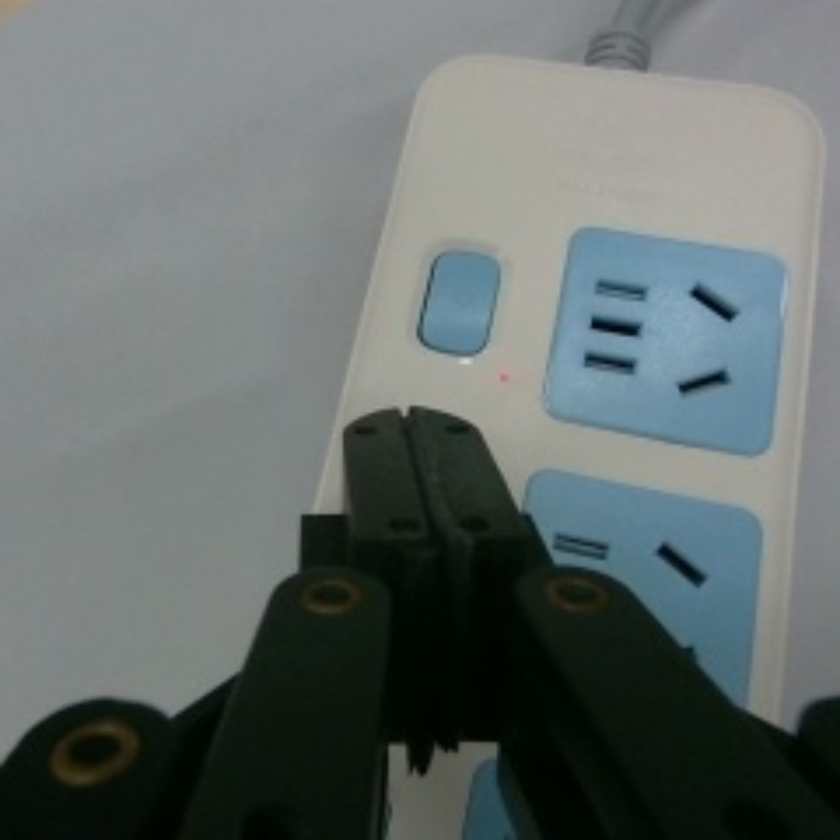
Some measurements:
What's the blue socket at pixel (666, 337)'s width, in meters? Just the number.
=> 0.034
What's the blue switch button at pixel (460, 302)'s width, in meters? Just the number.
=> 0.011
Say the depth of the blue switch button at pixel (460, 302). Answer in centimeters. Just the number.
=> 12.5
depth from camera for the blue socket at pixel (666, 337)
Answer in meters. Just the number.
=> 0.119
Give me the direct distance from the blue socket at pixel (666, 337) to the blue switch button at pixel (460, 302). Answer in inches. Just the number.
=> 1.3
